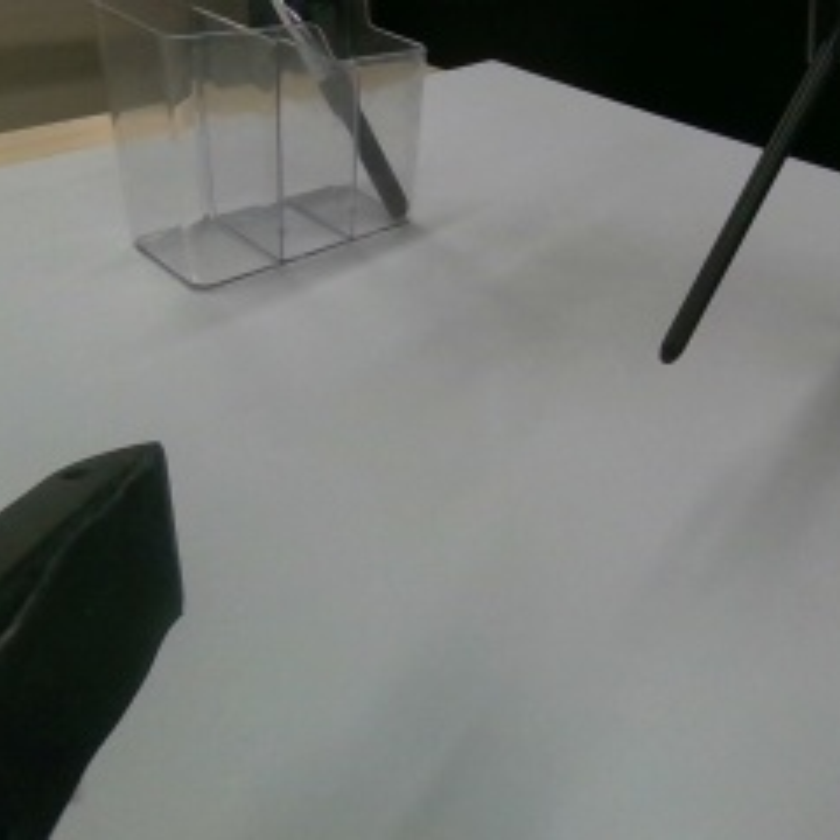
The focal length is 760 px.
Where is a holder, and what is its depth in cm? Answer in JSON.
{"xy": [264, 110], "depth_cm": 29.5}
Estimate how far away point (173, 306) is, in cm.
30.9
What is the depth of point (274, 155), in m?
0.310
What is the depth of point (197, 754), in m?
0.170
